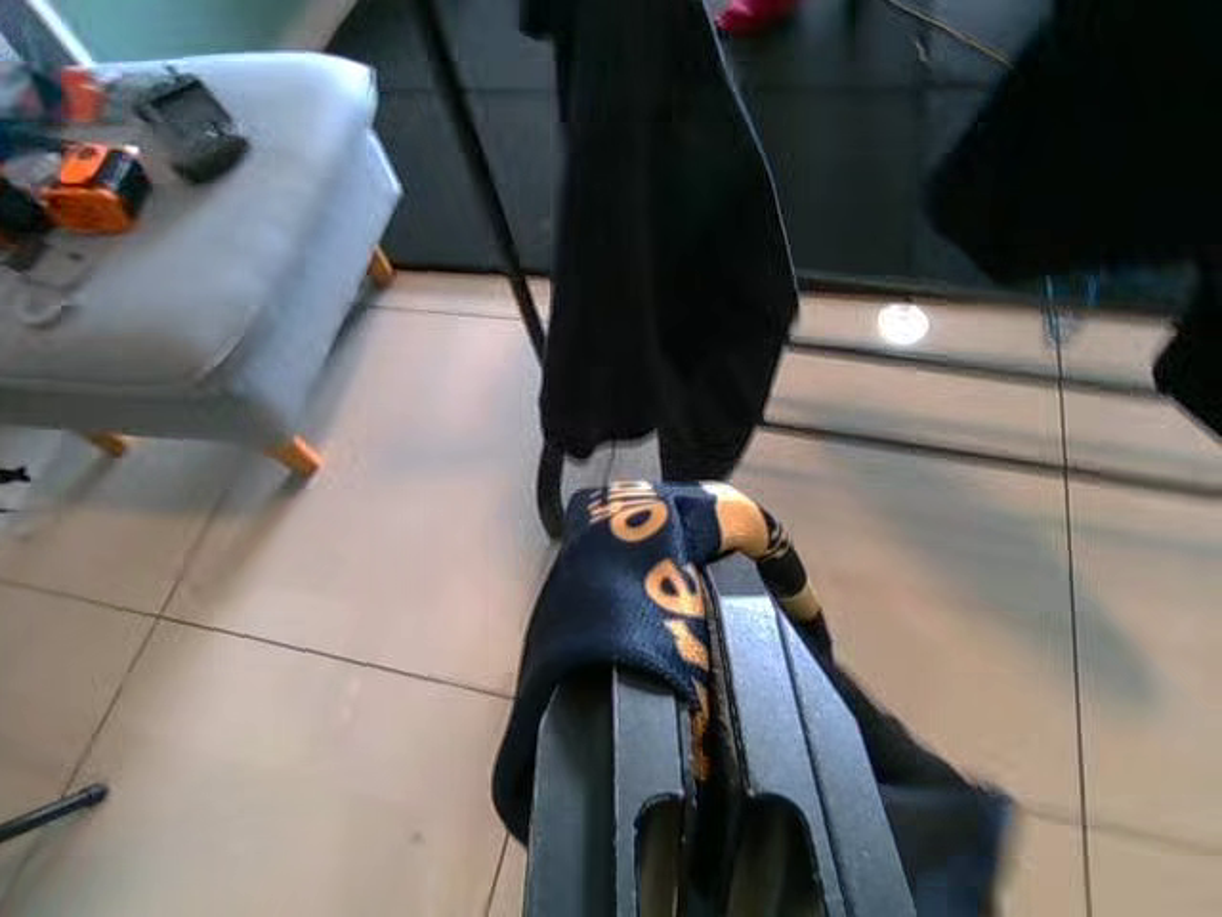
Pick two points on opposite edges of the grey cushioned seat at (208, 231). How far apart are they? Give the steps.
Real size ≈ 50.3 cm
Endpoints: (118, 429), (290, 54)
Apparent size = sqrt((290 - 118)^2 + (429 - 54)^2) = 413 px
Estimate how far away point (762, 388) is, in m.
0.626
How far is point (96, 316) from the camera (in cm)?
80.1
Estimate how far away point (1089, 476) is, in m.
0.885
